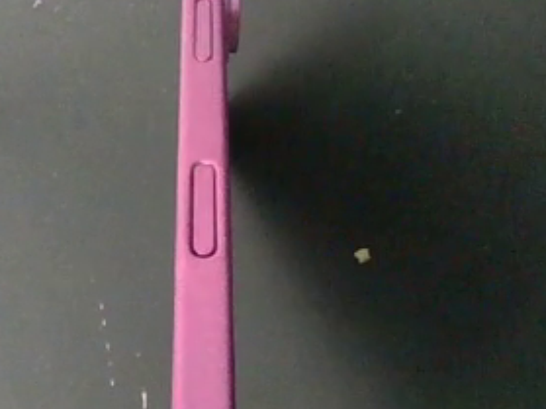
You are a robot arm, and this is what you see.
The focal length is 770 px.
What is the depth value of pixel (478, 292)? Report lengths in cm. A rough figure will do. Roughly 15 cm from the viewpoint.
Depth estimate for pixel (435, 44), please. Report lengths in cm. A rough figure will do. Maybe 16 cm.
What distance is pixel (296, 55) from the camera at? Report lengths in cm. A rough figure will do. 20 cm from the camera.
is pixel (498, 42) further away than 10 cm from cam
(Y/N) Y
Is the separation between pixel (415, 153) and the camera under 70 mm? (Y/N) N
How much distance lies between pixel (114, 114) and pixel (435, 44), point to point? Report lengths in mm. Close to 133 mm.
